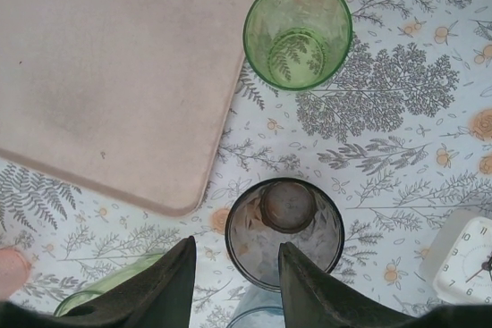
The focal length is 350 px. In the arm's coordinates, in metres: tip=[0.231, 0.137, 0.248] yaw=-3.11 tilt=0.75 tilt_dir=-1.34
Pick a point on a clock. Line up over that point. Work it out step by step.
Clock: at (480, 263)
Going straight down, the gripper lands at: (264, 210)
Error right in the image ≈ 0.196 m
Error up in the image ≈ -0.061 m
Image right, in the arm's axes = (cos(yaw), sin(yaw)) = (cos(-3.11), sin(-3.11)) = (-1.000, -0.032)
Image up, in the arm's axes = (-sin(yaw), cos(yaw)) = (0.032, -1.000)
Move = error right × image right + error up × image up = 0.196 × (-1.000, -0.032) + (-0.061) × (0.032, -1.000) = (-0.198, 0.055) m
Target = tip + move = (0.231, 0.137) + (-0.198, 0.055) = (0.033, 0.192) m
Length of the move = √((-0.198)² + 0.055²) = 0.205 m
Lined up already (within 0.02 m)? 0.205 ≥ 0.02, so no
